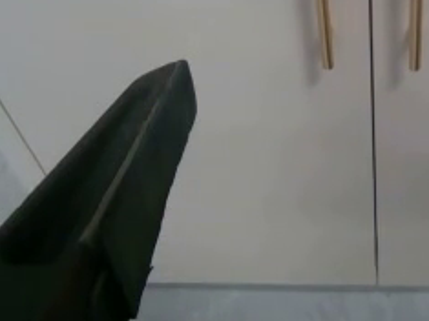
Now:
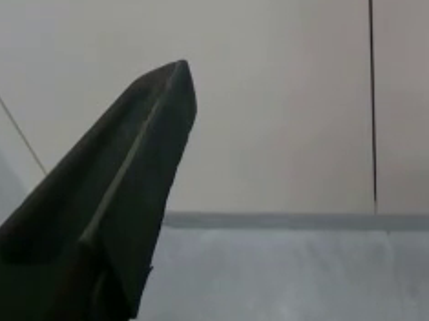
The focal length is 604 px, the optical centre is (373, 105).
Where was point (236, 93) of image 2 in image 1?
[261, 200]
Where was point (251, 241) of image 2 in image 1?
[267, 301]
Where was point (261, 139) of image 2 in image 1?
[281, 231]
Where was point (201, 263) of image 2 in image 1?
out of view
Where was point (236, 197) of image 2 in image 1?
[257, 273]
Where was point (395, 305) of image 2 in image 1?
out of view
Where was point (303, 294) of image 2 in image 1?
out of view
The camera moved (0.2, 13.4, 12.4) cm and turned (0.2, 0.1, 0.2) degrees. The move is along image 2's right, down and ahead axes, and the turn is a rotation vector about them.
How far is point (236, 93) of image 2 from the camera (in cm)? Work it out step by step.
In image 1: (261, 200)
Lens distortion: small
Without the rotation = (261, 200) rotated by (-0.2, -0.1, -0.2) degrees = (260, 203)
Shift in y = 203 - 93 = 110 px
Pixels from centre = 203 - 105 = 98 px
Depth = (focal length * move down - pixels from centre * move ahead) / shift = (604 * 13.4 - 98 * 12.4) / 110 = (8093.6 - 1215.2) / 110 = 6878.4 / 110 = 62.5 cm
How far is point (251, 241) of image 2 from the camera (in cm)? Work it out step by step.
In image 1: (267, 301)
Lens distortion: small
Without the rotation = (267, 301) rotated by (-0.2, -0.1, -0.2) degrees = (266, 304)
Shift in y = 304 - 241 = 63 px
Pixels from centre = 304 - 105 = 199 px
Depth = (focal length * move down - pixels from centre * move ahead) / shift = (604 * 13.4 - 199 * 12.4) / 63 = (8093.6 - 2467.6) / 63 = 5626 / 63 = 89.3 cm
